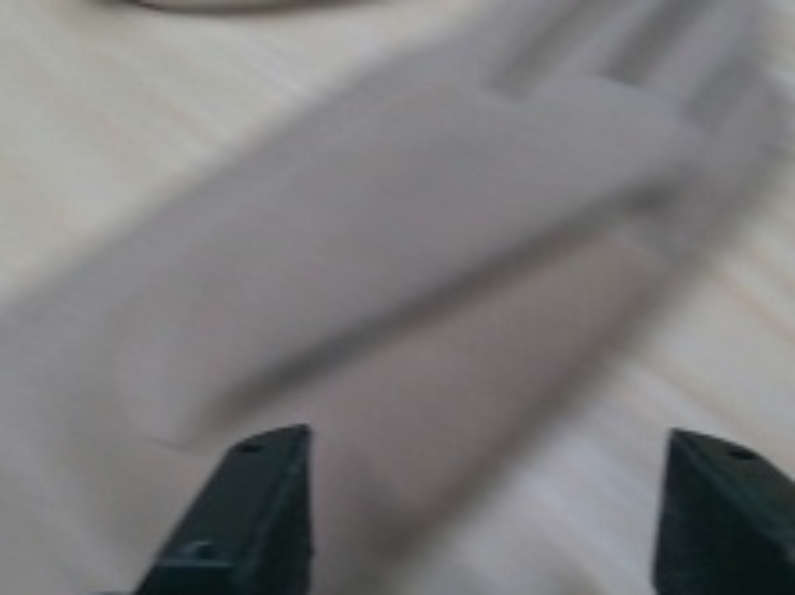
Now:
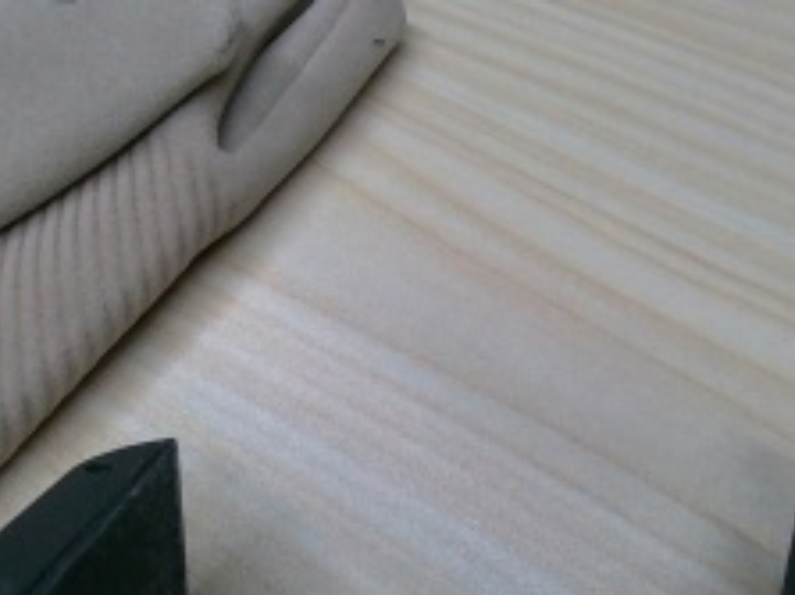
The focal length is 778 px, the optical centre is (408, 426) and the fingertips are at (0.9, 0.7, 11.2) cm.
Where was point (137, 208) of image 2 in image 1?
[571, 295]
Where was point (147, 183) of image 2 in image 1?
[584, 273]
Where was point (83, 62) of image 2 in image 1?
[541, 150]
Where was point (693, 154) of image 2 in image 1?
out of view
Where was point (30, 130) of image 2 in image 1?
[493, 214]
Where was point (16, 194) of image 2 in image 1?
[476, 269]
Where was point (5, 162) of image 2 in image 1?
[472, 240]
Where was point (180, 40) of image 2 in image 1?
[625, 141]
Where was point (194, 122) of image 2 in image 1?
[621, 217]
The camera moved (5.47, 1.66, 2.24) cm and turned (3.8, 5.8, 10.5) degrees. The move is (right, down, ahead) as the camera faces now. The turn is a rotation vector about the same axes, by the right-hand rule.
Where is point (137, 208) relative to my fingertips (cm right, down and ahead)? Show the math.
In image 1: (571, 295)
Lens distortion: small
With the camera's turn undone = (571, 295) rotated by (-3.8, -5.8, -10.5) degrees = (468, 329)
Shift in x = 468 - 137 = 331 px
Pixels from centre = 468 - 408 = 60 px
Depth = (focal length * move right - pixels from centre * move ahead) / shift = (778 * 5.47 - 60 * 2.24) / 331 = (4255.66 - 134.4) / 331 = 4121.26 / 331 = 12.5 cm
Right of the camera = (x - centre x) * depth / focal length = (137 - 408) * 12.5 / 778 = -4.4 cm
Down from the camera = (y - centre y) * depth / focal length = (208 - 426) * 12.5 / 778 = -3.5 cm
From the fingertips = (right, down, depth) - fingertips = (-4.4, -3.5, 12.5) - (0.9, 0.7, 11.2) = (-5.3, -4.2, 1.3) cm
Is that point where the fingertips would close? no
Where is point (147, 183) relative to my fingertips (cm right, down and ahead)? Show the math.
In image 1: (584, 273)
Lens distortion: small
With the camera's turn undone = (584, 273) rotated by (-3.8, -5.8, -10.5) degrees = (477, 306)
Shift in x = 477 - 147 = 330 px
Pixels from centre = 477 - 408 = 69 px
Depth = (focal length * move right - pixels from centre * move ahead) / shift = (778 * 5.47 - 69 * 2.24) / 330 = (4255.66 - 154.56) / 330 = 4101.1 / 330 = 12.4 cm
Right of the camera = (x - centre x) * depth / focal length = (147 - 408) * 12.4 / 778 = -4.2 cm
Down from the camera = (y - centre y) * depth / focal length = (183 - 426) * 12.4 / 778 = -3.9 cm
From the fingertips = (right, down, depth) - fingertips = (-4.2, -3.9, 12.4) - (0.9, 0.7, 11.2) = (-5.1, -4.6, 1.2) cm
Is that point where the fingertips would close? no
